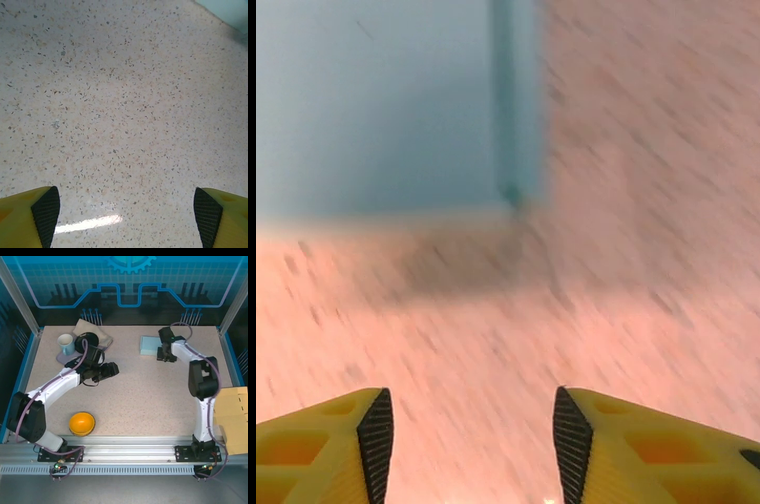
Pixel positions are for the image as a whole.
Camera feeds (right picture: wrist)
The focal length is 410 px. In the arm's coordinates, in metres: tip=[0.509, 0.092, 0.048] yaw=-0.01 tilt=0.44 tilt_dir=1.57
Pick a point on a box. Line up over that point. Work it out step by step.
Box: at (320, 105)
Spot straight below the gripper: (474, 366)
Offset right in the picture: about -0.030 m
Offset up in the picture: about 0.066 m
Picture right, in the arm's axes = (cos(yaw), sin(yaw)) = (cos(-0.01), sin(-0.01)) = (1.000, -0.010)
Picture up, in the arm's axes = (-sin(yaw), cos(yaw)) = (0.010, 1.000)
Move = offset right * picture right + offset up * picture up = -0.030 * (1.000, -0.010) + 0.066 * (0.010, 1.000) = (-0.029, 0.066) m
Goal = tip + move = (0.509, 0.092) + (-0.029, 0.066) = (0.480, 0.158) m
Distance to move = sqrt((-0.029)^2 + 0.066^2) = 0.072 m
Lined up already (within 0.02 m)? 0.072 >= 0.02, so no
